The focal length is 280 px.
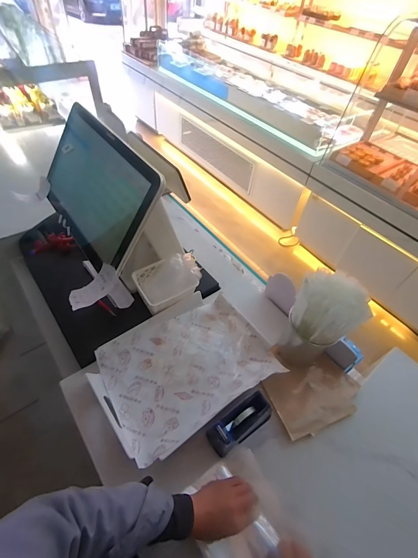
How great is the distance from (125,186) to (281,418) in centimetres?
58.0

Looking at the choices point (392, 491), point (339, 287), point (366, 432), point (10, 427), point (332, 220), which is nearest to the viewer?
point (339, 287)

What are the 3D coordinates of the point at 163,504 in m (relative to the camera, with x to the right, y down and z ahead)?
(-0.068, 0.335, 0.419)

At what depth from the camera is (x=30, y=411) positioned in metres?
1.538

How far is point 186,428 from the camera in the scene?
57.2cm

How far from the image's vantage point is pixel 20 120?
4.842 feet

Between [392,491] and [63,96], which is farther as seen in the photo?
[63,96]

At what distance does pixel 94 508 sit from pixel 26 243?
0.805 m

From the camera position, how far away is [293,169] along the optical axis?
2.097m

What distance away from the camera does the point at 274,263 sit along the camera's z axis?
2.357 m

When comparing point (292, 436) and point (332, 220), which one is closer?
point (292, 436)

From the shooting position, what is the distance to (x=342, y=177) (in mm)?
1794

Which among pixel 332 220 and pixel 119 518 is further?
pixel 332 220

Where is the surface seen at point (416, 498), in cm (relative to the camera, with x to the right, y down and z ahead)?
(42.5, 44.9, 57.8)

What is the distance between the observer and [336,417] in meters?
0.628

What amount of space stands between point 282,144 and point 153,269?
1830 millimetres

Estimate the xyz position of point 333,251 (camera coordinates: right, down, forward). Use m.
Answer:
(0.940, -0.207, 2.138)

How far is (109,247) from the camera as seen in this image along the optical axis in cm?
56.2

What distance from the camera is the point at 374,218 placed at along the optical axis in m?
1.772

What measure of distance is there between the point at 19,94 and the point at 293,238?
80.00 inches

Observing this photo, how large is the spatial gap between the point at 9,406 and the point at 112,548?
152.1cm

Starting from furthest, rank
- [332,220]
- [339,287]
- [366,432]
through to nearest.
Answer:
1. [332,220]
2. [366,432]
3. [339,287]

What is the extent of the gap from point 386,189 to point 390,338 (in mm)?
1077
